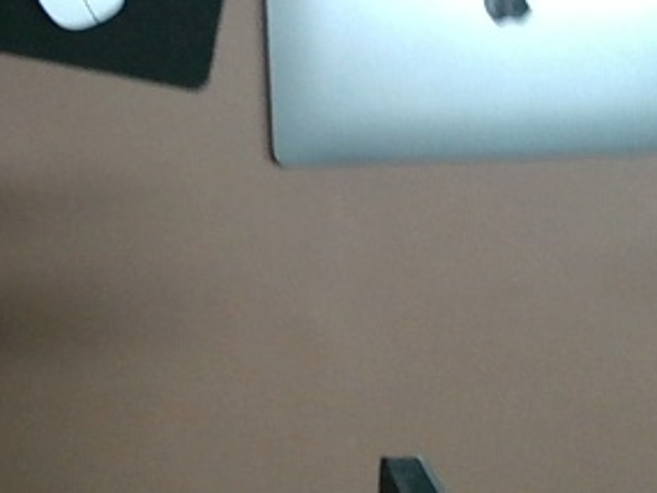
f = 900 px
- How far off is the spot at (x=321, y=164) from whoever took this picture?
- 60.3 cm
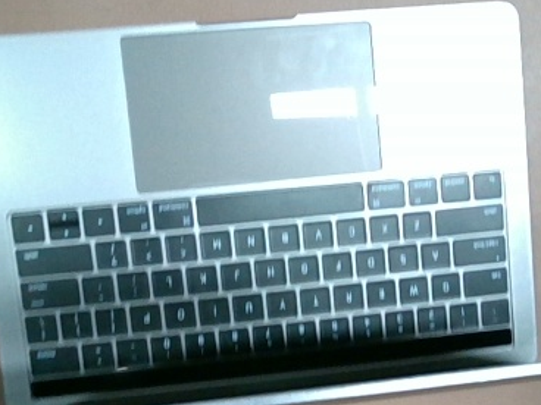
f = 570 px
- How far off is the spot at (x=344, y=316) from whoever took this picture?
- 31.8 cm
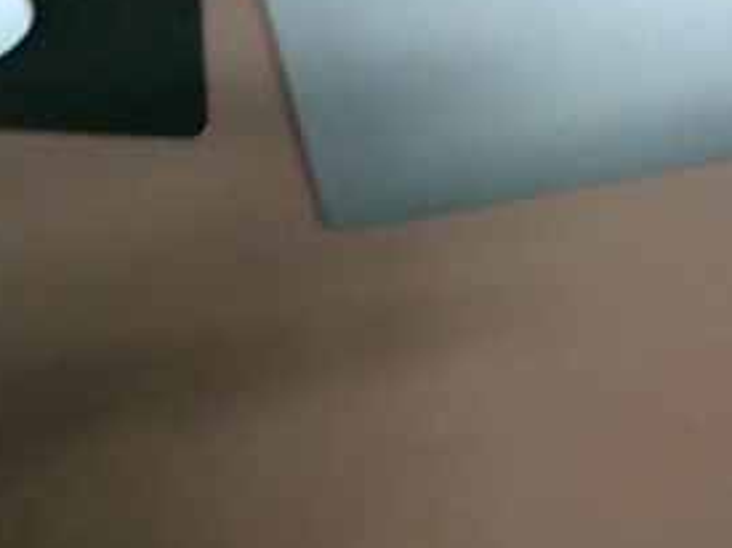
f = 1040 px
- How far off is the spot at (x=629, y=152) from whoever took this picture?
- 43.7 cm
